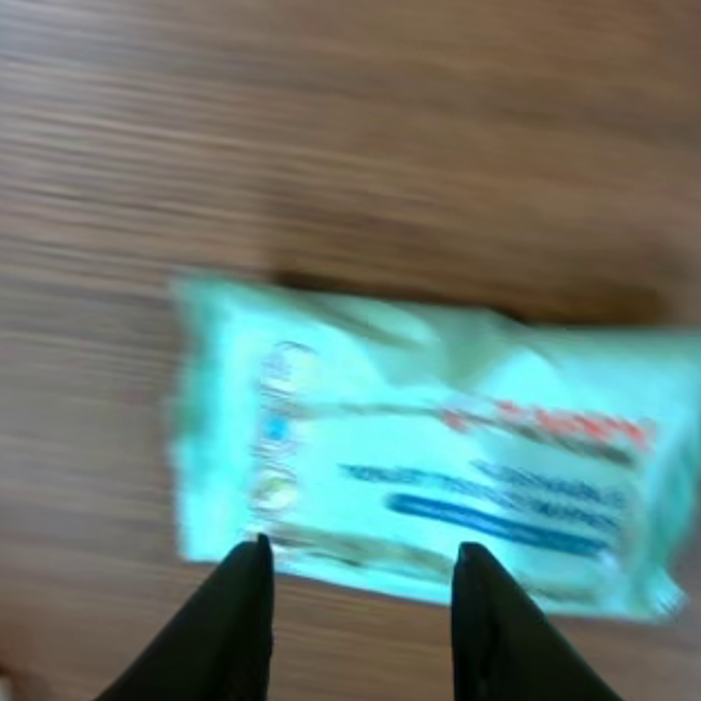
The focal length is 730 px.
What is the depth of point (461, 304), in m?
0.176
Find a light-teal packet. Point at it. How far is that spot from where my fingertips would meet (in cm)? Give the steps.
Where the fingertips would meet: pixel (360, 575), depth: about 9.5 cm
Light-teal packet: pixel (405, 430), depth: about 15.6 cm
Forward = object depth - fingertip depth = 15.6 - 9.5 = 6.1 cm
Right of the fingertips: about 1.0 cm
Down from the fingertips: about -0.9 cm
Total distance = sqrt(forward^2 + right^2 + down^2) = sqrt(6.1^2 + 1.0^2 + (-0.9)^2) = 6.2 cm
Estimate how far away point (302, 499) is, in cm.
16.5
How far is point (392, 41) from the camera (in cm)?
15.9
